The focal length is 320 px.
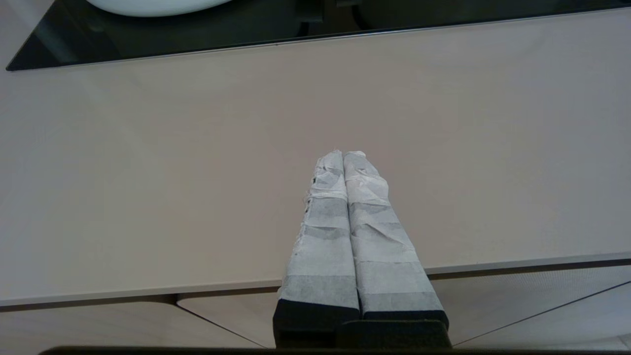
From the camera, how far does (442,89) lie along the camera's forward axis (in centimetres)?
31.6

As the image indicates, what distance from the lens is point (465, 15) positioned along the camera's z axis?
14.83 inches

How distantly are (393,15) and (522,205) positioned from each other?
0.879 feet

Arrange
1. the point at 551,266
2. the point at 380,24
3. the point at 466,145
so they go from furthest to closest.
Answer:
the point at 380,24, the point at 466,145, the point at 551,266

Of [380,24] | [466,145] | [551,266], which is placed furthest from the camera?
[380,24]

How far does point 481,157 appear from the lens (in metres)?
0.27

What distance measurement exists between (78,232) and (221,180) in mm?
121

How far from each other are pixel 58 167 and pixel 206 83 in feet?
0.53

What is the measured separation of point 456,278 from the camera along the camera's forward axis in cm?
22.8

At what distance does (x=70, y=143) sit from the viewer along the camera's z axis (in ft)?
1.03

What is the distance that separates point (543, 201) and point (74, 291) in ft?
1.17

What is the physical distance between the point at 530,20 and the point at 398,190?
28.3 centimetres

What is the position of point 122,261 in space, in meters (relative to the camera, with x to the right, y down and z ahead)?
(-0.148, 0.061, 0.245)

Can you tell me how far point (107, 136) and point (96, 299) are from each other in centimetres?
16.0

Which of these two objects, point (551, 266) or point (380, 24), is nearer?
point (551, 266)

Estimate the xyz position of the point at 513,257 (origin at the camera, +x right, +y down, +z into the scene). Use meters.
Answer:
(0.139, 0.053, 0.224)

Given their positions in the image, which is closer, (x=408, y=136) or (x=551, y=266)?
(x=551, y=266)

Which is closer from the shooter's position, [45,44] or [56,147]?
[56,147]

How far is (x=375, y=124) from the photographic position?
29.8cm

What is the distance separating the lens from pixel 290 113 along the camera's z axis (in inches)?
12.31

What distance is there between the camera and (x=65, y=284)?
0.24m

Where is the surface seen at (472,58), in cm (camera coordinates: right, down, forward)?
(16.5, -12.9, 33.7)

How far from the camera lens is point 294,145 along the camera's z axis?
0.955 ft
